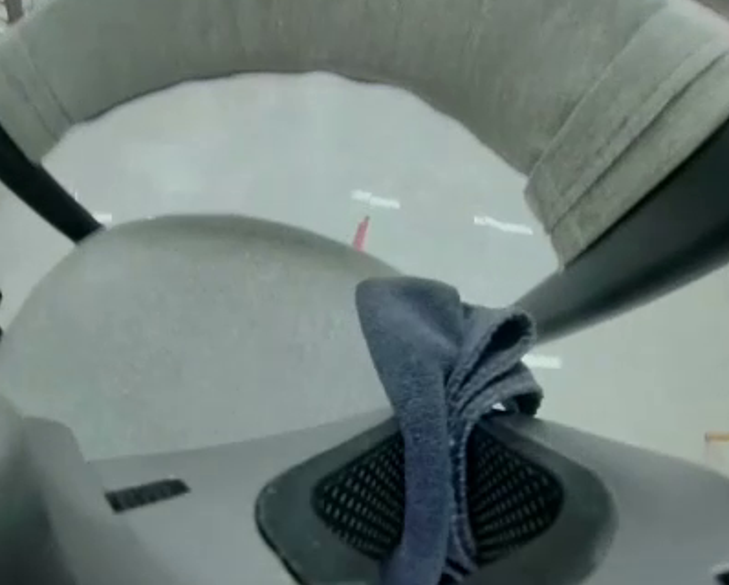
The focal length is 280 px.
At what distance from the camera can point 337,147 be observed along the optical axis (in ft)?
3.773

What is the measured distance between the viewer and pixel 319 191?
0.996 m

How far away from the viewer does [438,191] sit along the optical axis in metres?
1.002

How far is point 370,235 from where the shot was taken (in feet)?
2.888

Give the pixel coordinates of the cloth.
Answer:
[431,382]

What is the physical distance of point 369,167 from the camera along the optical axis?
1.072m

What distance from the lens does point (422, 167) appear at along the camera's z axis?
108.1 cm

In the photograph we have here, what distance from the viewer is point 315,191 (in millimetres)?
996

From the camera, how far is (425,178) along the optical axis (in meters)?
1.043

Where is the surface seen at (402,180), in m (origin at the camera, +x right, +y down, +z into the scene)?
(0.135, -0.442, 1.031)
